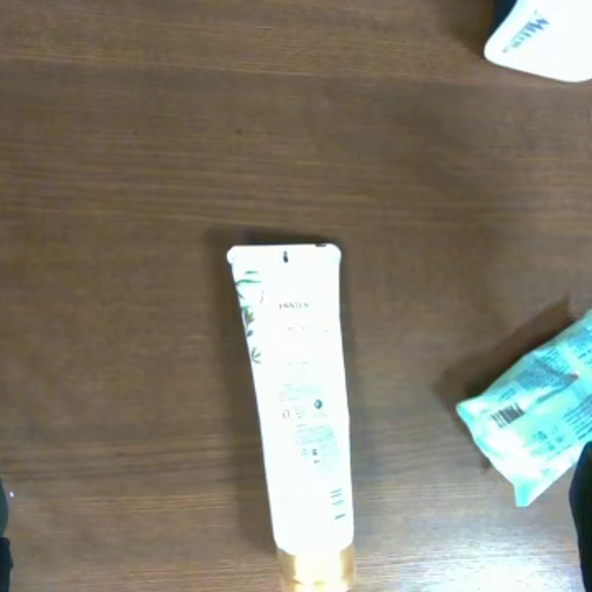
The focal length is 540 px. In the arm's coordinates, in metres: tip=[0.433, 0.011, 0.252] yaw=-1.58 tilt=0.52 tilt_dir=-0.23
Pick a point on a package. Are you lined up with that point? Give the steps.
Package: at (573, 393)
Going straight down, the gripper lands at: (225, 367)
Error right in the picture ≈ 0.231 m
Error up in the picture ≈ -0.016 m
Picture right, in the arm's axes = (cos(yaw), sin(yaw)) = (cos(-1.58), sin(-1.58)) = (-0.009, -1.000)
Picture up, in the arm's axes = (-sin(yaw), cos(yaw)) = (1.000, -0.009)
Move = error right × picture right + error up × picture up = 0.231 × (-0.009, -1.000) + (-0.016) × (1.000, -0.009) = (-0.018, -0.231) m
Target = tip + move = (0.433, 0.011) + (-0.018, -0.231) = (0.415, -0.220) m
Length of the move = √((-0.018)² + (-0.231)²) = 0.232 m
Lined up (within 0.02 m)? 0.232 ≥ 0.02, so no
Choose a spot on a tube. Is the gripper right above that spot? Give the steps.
Tube: at (286, 273)
Going straight down, the gripper lands at: (225, 367)
Error right in the picture ≈ 0.038 m
Error up in the picture ≈ 0.061 m
Picture right, in the arm's axes = (cos(yaw), sin(yaw)) = (cos(-1.58), sin(-1.58)) = (-0.009, -1.000)
Picture up, in the arm's axes = (-sin(yaw), cos(yaw)) = (1.000, -0.009)
Move = error right × picture right + error up × picture up = 0.038 × (-0.009, -1.000) + 0.061 × (1.000, -0.009) = (0.061, -0.039) m
Target = tip + move = (0.433, 0.011) + (0.061, -0.039) = (0.494, -0.028) m
Length of the move = √(0.061² + (-0.039)²) = 0.072 m
Lined up (within 0.02 m)? 0.072 ≥ 0.02, so no
